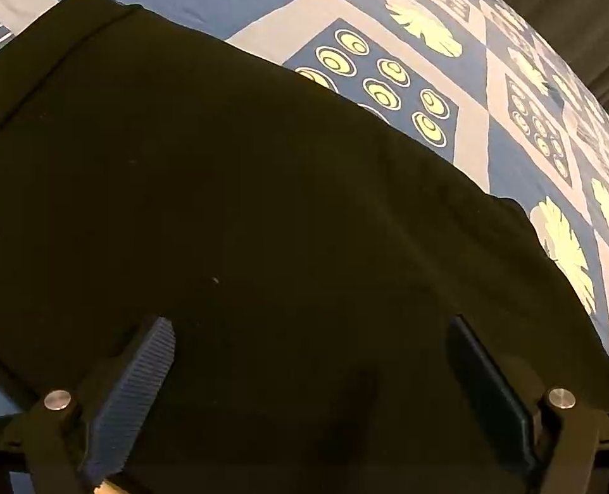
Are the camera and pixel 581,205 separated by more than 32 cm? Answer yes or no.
yes
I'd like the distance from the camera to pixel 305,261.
14.6 cm
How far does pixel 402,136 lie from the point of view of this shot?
20.8 cm
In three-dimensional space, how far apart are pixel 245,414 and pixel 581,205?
50.2 cm
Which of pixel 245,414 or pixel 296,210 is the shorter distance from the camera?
pixel 245,414
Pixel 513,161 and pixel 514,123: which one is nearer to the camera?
pixel 513,161
